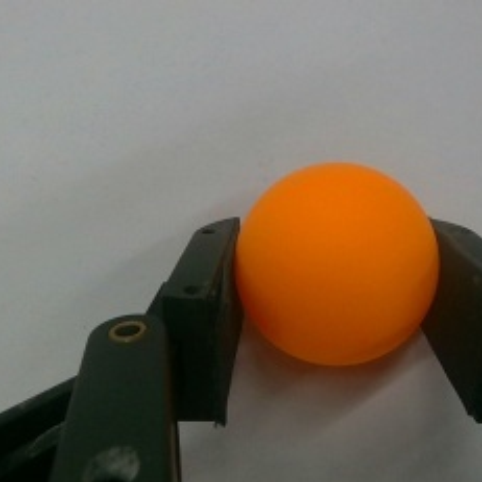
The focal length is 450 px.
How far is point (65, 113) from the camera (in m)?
0.139
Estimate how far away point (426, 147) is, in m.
0.134
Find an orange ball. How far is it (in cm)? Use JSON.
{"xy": [336, 243], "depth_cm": 7.9}
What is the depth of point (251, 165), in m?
0.130
